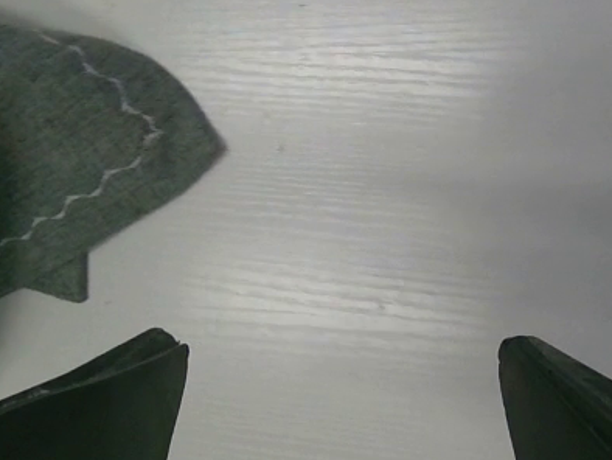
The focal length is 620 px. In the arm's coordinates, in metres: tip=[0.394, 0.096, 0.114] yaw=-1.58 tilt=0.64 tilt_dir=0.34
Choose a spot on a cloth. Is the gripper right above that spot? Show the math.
Cloth: at (14, 146)
Spot straight below the gripper: (410, 252)
Gap right in the picture ≈ -0.158 m
Gap up in the picture ≈ 0.041 m
Picture right, in the arm's axes = (cos(yaw), sin(yaw)) = (cos(-1.58), sin(-1.58)) = (-0.009, -1.000)
Picture up, in the arm's axes = (-sin(yaw), cos(yaw)) = (1.000, -0.009)
Move = gap right × picture right + gap up × picture up = -0.158 × (-0.009, -1.000) + 0.041 × (1.000, -0.009) = (0.042, 0.158) m
New position = tip + move = (0.394, 0.096) + (0.042, 0.158) = (0.436, 0.254) m
Length of the move = √(0.042² + 0.158²) = 0.163 m
Lined up (within 0.02 m)? 0.163 ≥ 0.02, so no
